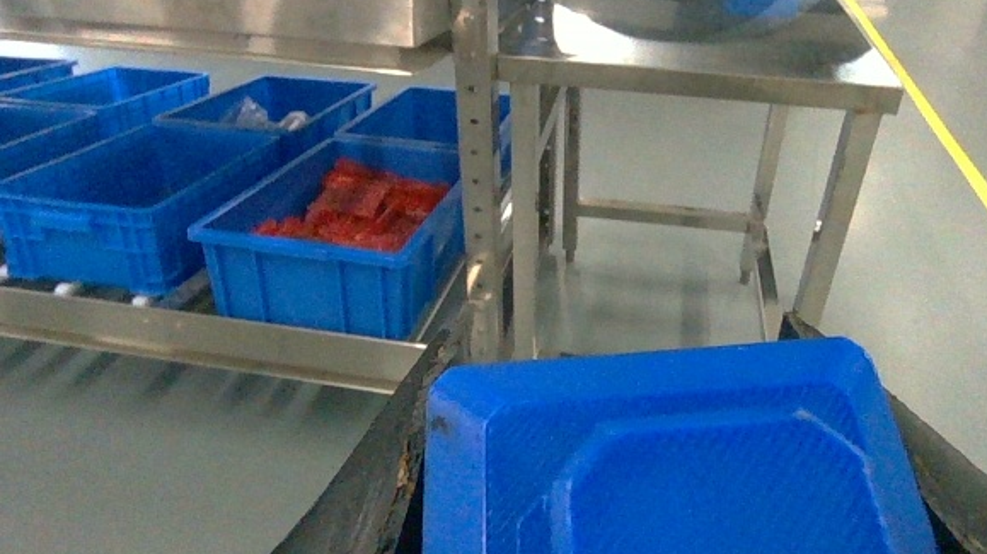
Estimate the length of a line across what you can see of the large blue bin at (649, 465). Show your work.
True span ≈ 4.7 cm
Endpoints: (425, 465), (911, 465)
Apparent span = 911 - 425 = 486 px
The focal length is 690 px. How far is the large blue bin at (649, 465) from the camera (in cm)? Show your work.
Depth = focal length · true span / apparent span = 690 · 4.7 / 486 = 6.7 cm
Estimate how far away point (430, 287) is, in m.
1.138
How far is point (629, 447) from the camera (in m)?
0.062
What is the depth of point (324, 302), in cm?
105.9
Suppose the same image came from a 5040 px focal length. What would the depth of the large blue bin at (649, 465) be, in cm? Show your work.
Depth = focal length · true span / apparent span = 5040 · 4.7 / 486 = 48.7 cm
